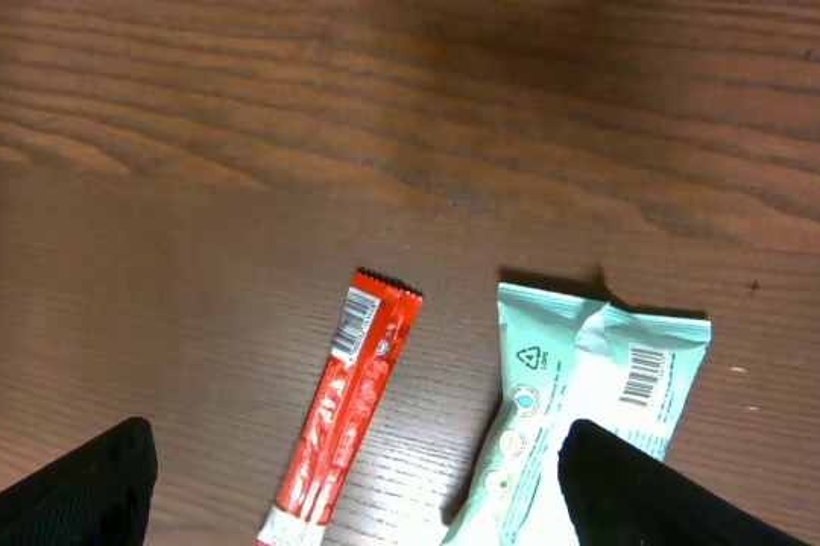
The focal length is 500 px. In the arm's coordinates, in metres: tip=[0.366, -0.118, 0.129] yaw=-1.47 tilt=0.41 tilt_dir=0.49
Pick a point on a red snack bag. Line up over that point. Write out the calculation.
Red snack bag: pixel (381, 308)
Spot straight below the gripper: (398, 325)
Offset right in the image ≈ -0.008 m
Offset up in the image ≈ 0.008 m
Image right, in the arm's axes = (cos(yaw), sin(yaw)) = (cos(-1.47), sin(-1.47)) = (0.101, -0.995)
Image up, in the arm's axes = (-sin(yaw), cos(yaw)) = (0.995, 0.101)
Move = offset right × image right + offset up × image up = -0.008 × (0.101, -0.995) + 0.008 × (0.995, 0.101) = (0.007, 0.009) m
Goal = tip + move = (0.366, -0.118) + (0.007, 0.009) = (0.373, -0.109) m
Distance to move = √(0.007² + 0.009²) = 0.011 m
Lined up before the move (within 0.02 m)? 0.011 < 0.02, so yes
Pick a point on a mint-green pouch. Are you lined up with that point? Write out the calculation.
Mint-green pouch: pixel (600, 363)
Spot straight below the gripper: (398, 325)
Offset right in the image ≈ 0.081 m
Offset up in the image ≈ -0.008 m
Image right, in the arm's axes = (cos(yaw), sin(yaw)) = (cos(-1.47), sin(-1.47)) = (0.101, -0.995)
Image up, in the arm's axes = (-sin(yaw), cos(yaw)) = (0.995, 0.101)
Move = offset right × image right + offset up × image up = 0.081 × (0.101, -0.995) + (-0.008) × (0.995, 0.101) = (0.000, -0.081) m
Goal = tip + move = (0.366, -0.118) + (0.000, -0.081) = (0.366, -0.199) m
Distance to move = √(0.000² + (-0.081)²) = 0.081 m
Lined up (within 0.02 m)? 0.081 ≥ 0.02, so no
